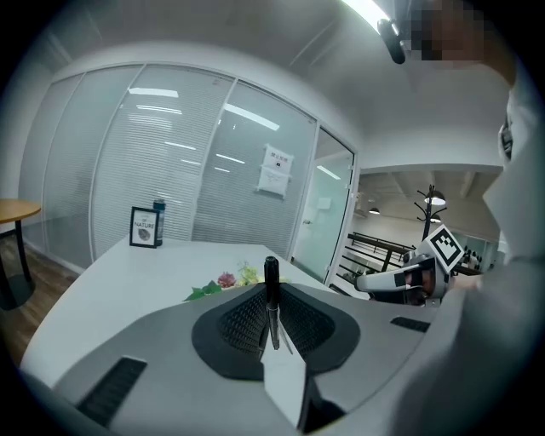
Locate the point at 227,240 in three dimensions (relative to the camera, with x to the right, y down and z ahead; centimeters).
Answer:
(-43.4, 20.6, 119.0)

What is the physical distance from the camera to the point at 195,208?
1.006 metres

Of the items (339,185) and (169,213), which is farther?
(339,185)

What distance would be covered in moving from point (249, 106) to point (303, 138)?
0.709 meters

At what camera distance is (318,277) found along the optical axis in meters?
2.055

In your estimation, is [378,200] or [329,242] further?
[378,200]

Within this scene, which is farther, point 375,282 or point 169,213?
point 169,213

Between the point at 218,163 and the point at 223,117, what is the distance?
46.3 cm

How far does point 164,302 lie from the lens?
264 mm

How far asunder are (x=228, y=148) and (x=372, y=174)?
236.1 centimetres

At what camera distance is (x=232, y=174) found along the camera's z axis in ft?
3.673

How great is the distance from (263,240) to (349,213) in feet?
4.709

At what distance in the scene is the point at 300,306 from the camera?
76mm

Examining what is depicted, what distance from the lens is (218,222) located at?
3.700 feet

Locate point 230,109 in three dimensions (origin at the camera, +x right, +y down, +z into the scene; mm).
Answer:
(-416, -1078, 996)

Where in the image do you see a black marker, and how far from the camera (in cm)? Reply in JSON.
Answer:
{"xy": [271, 298], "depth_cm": 10.3}

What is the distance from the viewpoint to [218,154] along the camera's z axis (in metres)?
1.036

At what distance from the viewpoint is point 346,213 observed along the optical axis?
1.865 metres
